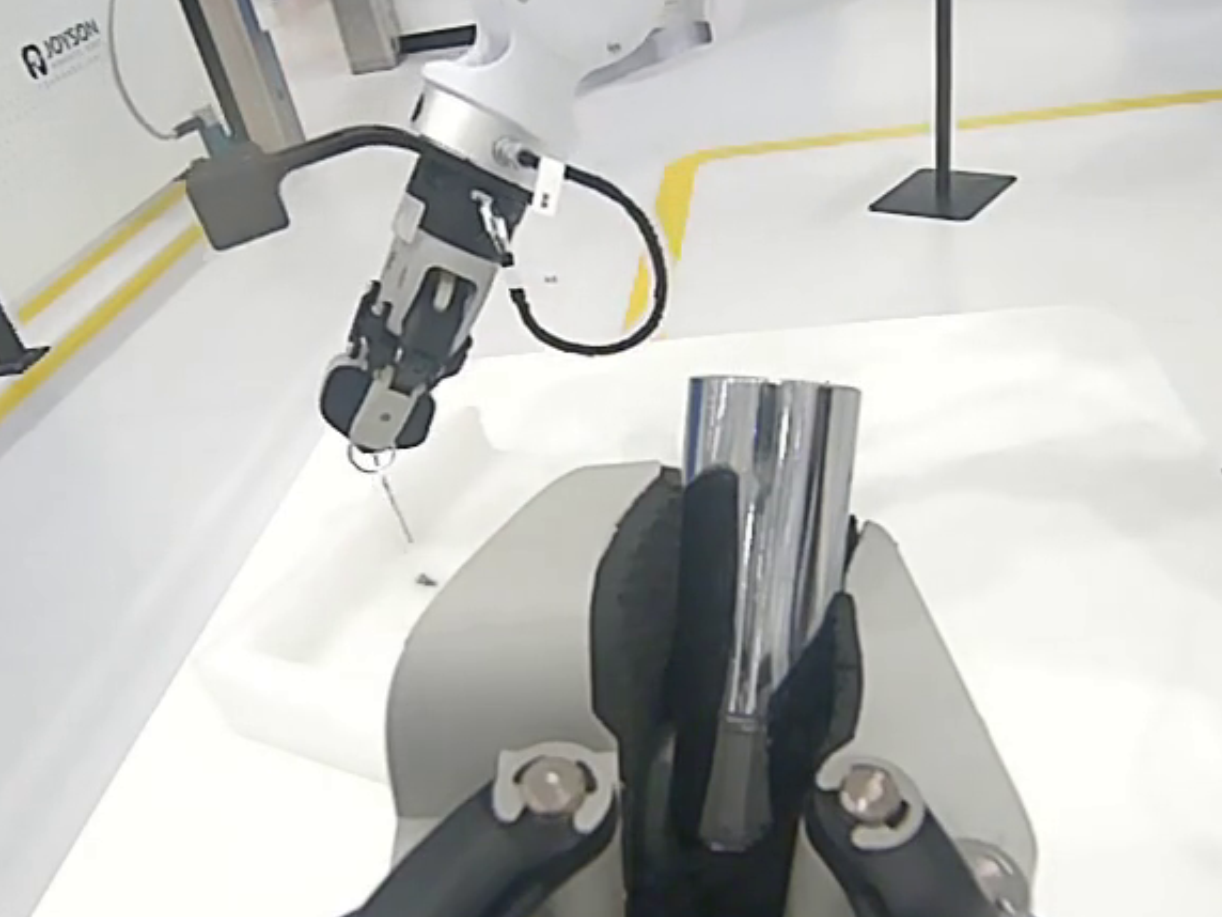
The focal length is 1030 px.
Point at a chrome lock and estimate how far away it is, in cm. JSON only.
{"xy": [759, 561], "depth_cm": 11.5}
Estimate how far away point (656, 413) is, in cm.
71.8
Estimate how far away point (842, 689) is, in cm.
10.9
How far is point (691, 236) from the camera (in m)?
2.662
